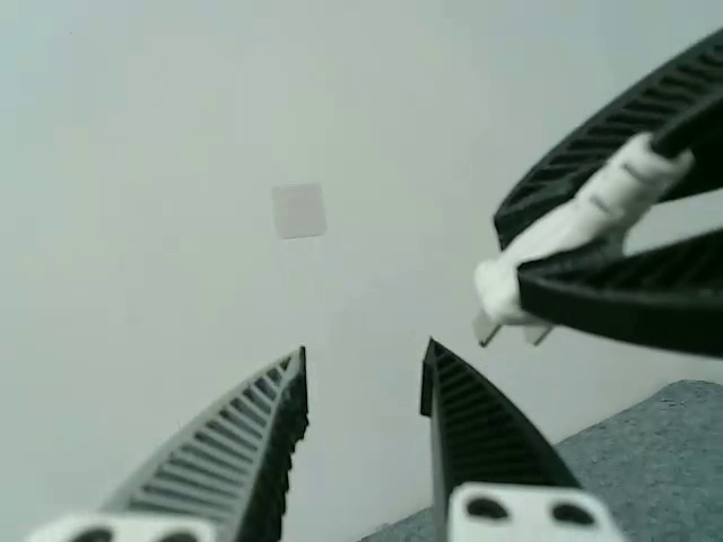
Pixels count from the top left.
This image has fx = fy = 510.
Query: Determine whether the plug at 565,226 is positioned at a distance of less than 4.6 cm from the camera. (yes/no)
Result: no
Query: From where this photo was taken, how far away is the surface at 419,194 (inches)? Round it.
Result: 24 in, roughly.
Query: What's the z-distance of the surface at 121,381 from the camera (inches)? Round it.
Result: That's 18 in.
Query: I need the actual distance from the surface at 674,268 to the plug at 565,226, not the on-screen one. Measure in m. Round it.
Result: They're about 0.02 m apart.
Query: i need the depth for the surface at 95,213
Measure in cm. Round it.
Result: Somewhere near 47 cm.
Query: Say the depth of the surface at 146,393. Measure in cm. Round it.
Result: That's 46 cm.
